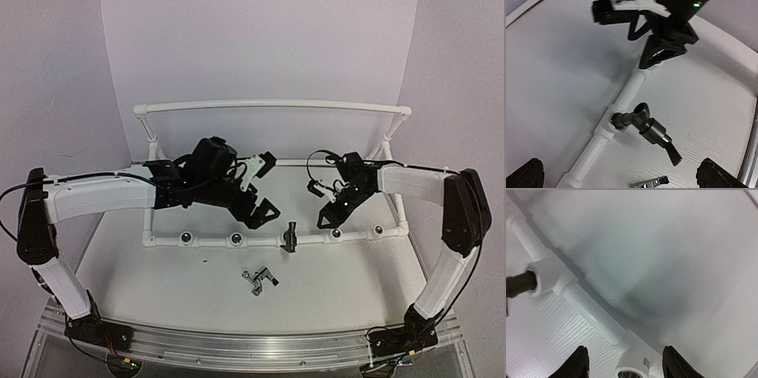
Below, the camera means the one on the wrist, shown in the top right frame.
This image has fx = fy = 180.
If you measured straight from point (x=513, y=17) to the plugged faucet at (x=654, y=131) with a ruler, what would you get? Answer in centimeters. Best guess: 47.6 centimeters.
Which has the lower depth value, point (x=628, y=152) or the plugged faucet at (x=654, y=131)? The plugged faucet at (x=654, y=131) sits closer.
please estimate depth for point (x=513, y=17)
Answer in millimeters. 404 millimeters or so.
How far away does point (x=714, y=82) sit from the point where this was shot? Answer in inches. Estimated at 16.4 inches.
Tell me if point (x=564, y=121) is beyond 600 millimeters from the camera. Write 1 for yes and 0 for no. 0
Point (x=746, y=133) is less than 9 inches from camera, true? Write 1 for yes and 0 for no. 0
